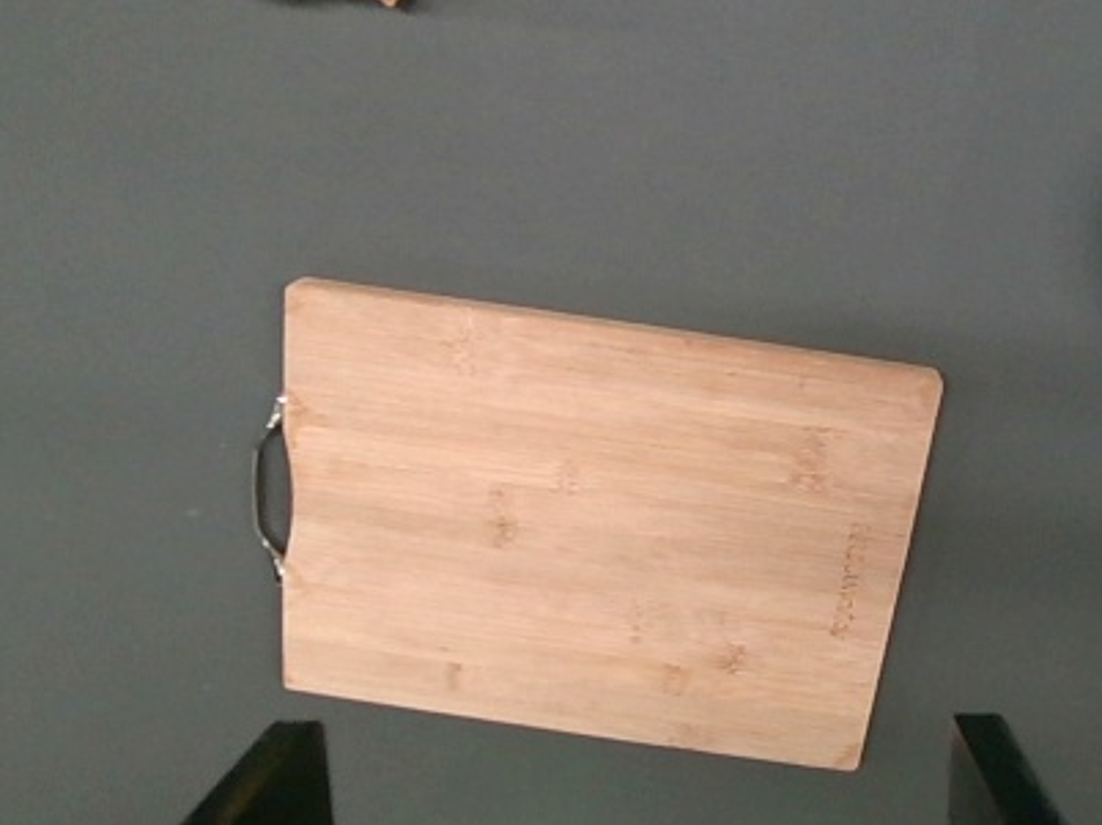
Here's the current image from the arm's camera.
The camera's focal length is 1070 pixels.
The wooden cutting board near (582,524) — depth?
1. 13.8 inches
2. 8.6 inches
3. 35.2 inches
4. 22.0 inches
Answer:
4.
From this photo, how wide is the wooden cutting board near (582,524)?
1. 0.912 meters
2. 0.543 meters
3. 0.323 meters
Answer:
3.
